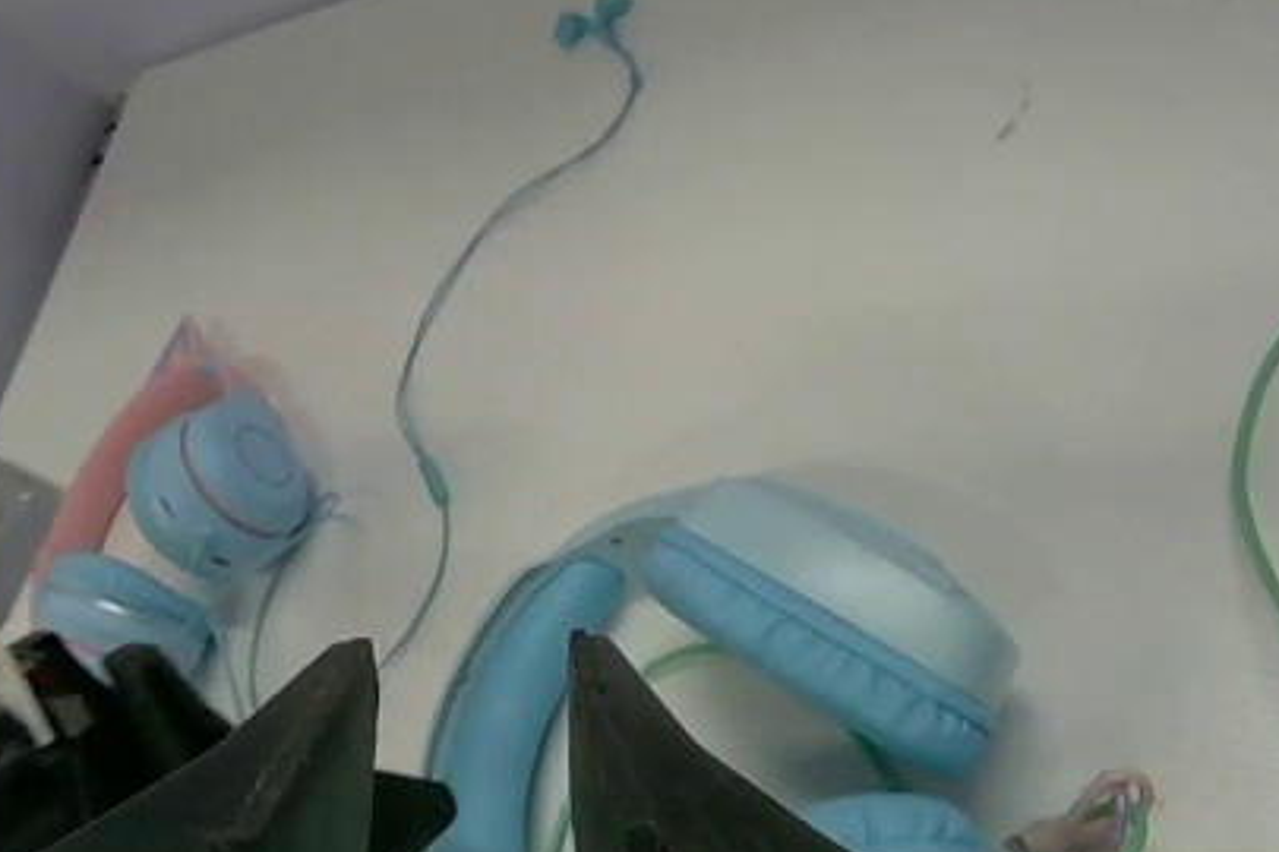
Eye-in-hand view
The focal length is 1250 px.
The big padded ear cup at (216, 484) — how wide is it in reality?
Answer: 7.9 centimetres
